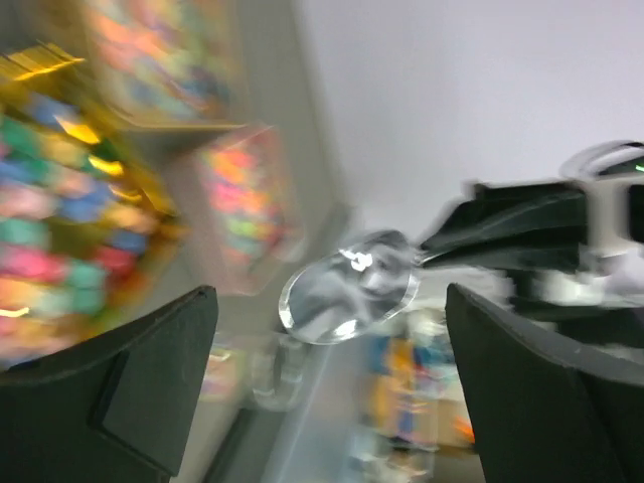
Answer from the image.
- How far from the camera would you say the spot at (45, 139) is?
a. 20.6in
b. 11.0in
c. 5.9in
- b
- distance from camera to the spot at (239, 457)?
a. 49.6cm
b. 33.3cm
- a
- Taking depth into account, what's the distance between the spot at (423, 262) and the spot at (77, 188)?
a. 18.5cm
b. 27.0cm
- b
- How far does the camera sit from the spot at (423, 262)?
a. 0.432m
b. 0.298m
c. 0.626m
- b
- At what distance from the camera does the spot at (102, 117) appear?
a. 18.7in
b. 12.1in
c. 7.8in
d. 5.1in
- b
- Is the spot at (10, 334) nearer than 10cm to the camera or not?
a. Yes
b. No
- b
